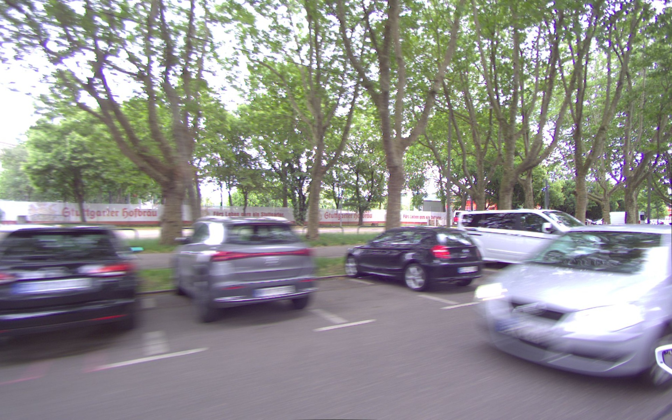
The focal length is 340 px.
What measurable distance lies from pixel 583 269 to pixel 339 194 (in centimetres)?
4932

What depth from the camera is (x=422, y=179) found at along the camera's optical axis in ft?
211

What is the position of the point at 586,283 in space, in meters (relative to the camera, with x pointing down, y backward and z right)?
(0.73, -3.69, 2.65)

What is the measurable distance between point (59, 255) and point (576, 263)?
19.7 feet

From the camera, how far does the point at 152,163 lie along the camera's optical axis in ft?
50.2

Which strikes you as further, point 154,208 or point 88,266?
point 154,208

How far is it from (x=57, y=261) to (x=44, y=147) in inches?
1271

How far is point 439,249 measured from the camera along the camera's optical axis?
23.9 ft

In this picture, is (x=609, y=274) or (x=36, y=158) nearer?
(x=609, y=274)

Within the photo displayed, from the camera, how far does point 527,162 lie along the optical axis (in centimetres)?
1630

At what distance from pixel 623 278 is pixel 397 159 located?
9.61m

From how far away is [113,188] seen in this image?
4907cm

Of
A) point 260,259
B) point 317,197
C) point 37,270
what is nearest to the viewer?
point 37,270

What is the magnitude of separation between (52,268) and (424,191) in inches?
2184

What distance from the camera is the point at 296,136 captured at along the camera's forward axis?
26.4 metres

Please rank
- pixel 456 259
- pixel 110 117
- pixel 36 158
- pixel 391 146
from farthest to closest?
pixel 36 158, pixel 110 117, pixel 391 146, pixel 456 259

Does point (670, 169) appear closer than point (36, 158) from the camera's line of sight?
No

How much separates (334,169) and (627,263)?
4968 cm

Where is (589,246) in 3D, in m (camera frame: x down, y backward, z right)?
(0.51, -5.46, 3.98)

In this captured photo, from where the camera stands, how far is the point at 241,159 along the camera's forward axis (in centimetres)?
4007

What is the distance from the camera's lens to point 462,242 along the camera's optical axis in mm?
7536

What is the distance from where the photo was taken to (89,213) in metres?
33.1

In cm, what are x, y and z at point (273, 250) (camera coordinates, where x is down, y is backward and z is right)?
(56, -527, -100)
